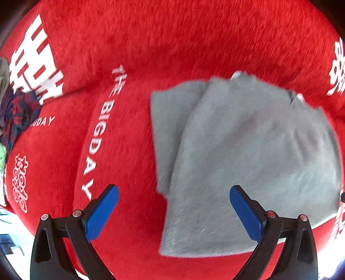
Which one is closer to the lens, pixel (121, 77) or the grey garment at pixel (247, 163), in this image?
The grey garment at pixel (247, 163).
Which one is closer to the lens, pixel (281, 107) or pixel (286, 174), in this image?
Pixel (286, 174).
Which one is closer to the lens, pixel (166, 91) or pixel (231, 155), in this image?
Pixel (231, 155).
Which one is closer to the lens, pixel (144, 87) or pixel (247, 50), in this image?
Pixel (247, 50).
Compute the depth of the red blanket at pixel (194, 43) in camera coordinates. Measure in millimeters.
Roughly 173 millimeters.
